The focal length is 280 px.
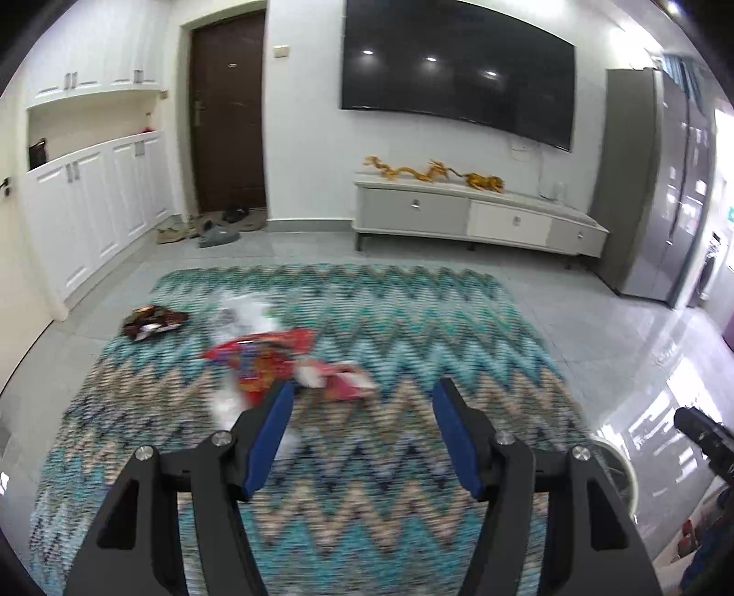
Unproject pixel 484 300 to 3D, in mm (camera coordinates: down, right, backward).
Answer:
(-12, 175, -382)

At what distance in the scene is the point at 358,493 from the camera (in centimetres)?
17.6

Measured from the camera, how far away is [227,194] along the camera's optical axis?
2.231 m

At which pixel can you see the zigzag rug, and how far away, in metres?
[367,527], 0.155 metres

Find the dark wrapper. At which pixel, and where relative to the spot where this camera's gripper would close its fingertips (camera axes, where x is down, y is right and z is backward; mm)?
(153, 321), offset (-19, -268, -157)

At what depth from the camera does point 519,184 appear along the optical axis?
156.8 centimetres

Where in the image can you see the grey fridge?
(688,193)

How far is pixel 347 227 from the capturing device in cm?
180.9

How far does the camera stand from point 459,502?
167 millimetres

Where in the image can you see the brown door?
[231, 65]

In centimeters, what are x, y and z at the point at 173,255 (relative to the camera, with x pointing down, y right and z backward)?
(-36.7, -129.1, -157.9)

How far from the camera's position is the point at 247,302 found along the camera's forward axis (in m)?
0.300

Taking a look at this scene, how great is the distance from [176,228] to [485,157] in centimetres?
238.6

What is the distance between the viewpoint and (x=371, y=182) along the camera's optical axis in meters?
1.370

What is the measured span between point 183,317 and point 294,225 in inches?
64.02

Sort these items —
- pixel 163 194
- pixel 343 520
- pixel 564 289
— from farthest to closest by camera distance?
pixel 163 194
pixel 564 289
pixel 343 520

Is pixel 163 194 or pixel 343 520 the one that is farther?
pixel 163 194

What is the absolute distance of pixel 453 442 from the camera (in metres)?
0.083

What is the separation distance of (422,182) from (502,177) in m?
0.620

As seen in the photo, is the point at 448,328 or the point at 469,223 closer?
the point at 448,328

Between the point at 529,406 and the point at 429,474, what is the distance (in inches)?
5.03
